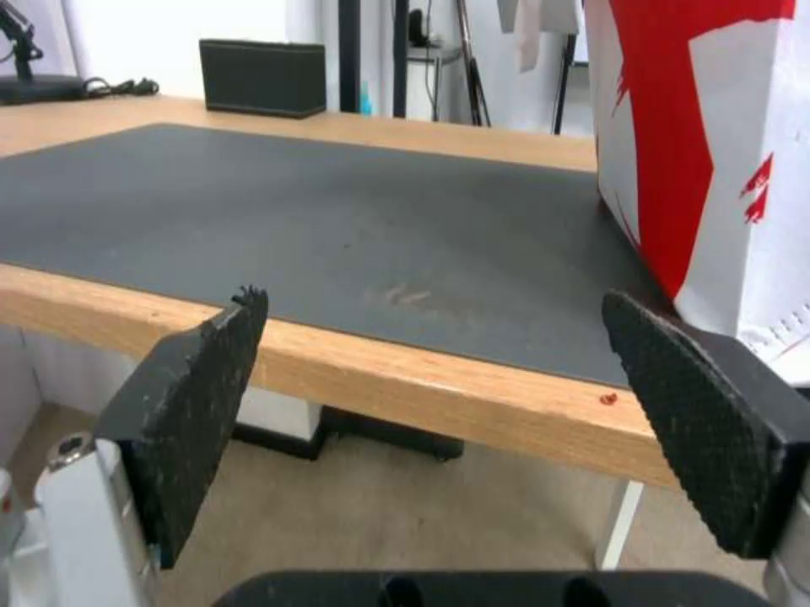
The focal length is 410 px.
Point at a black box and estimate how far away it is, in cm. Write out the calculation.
Pixel: (271, 78)
Edge pixels: (202, 75), (324, 82)
Apparent size = sqrt((324 - 202)**2 + (82 - 75)**2) = 122 px
Physical size ~ 22.6 cm
Depth = focal length * physical size / apparent size = 410 * 22.6 / 122 = 76.0 cm
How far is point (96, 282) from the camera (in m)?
0.274
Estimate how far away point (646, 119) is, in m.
0.258
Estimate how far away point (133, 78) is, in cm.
94.7
